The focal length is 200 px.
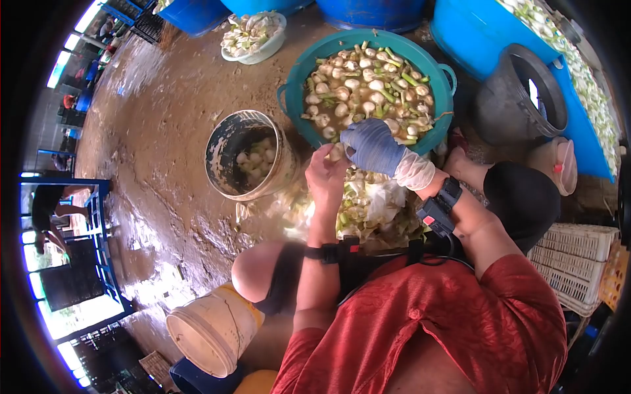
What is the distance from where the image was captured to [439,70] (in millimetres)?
493

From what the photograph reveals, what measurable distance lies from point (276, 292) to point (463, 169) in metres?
0.610

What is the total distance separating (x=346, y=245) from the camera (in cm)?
36.6

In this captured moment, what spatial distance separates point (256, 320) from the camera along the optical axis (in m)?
0.648

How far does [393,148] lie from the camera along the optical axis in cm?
29.9

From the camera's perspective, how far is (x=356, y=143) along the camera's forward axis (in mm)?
298

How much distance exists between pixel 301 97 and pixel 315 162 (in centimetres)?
38.9

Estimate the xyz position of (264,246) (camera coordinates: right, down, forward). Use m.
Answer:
(-0.124, 0.091, 0.368)

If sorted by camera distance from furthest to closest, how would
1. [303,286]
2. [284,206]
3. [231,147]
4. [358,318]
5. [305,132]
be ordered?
[284,206], [231,147], [305,132], [303,286], [358,318]

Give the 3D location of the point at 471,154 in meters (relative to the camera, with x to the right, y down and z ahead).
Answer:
(0.552, -0.176, 0.620)

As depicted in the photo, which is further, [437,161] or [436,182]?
[437,161]

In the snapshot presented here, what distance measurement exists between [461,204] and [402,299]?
0.175m

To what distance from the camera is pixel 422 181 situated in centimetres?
28.9

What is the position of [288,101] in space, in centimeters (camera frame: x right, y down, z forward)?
(-12.4, -29.9, 54.9)

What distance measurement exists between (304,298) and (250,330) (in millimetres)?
483

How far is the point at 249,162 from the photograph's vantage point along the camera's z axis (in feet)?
2.198

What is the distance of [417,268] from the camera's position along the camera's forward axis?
0.885 feet

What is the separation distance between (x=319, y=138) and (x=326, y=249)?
1.187ft

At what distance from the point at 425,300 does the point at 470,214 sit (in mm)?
159

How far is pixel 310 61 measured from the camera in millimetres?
574

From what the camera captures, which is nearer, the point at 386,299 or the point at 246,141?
the point at 386,299

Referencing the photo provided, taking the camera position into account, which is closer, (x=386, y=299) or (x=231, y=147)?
(x=386, y=299)

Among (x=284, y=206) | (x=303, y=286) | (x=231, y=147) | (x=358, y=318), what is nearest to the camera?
(x=358, y=318)
